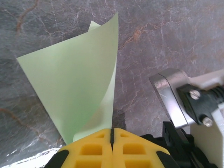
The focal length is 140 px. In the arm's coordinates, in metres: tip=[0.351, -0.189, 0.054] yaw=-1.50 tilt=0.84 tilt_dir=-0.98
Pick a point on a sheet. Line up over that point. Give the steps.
Sheet: pixel (76, 80)
Going straight down, the gripper lands at: (83, 122)
Offset right in the image ≈ -0.004 m
Offset up in the image ≈ 0.036 m
Image right, in the arm's axes = (cos(yaw), sin(yaw)) = (cos(-1.50), sin(-1.50)) = (0.071, -0.997)
Image up, in the arm's axes = (-sin(yaw), cos(yaw)) = (0.997, 0.071)
Move = offset right × image right + offset up × image up = -0.004 × (0.071, -0.997) + 0.036 × (0.997, 0.071) = (0.036, 0.007) m
Target = tip + move = (0.351, -0.189) + (0.036, 0.007) = (0.387, -0.182) m
Distance to move = √(0.036² + 0.007²) = 0.037 m
Lined up before moving (within 0.02 m)? 0.037 ≥ 0.02, so no
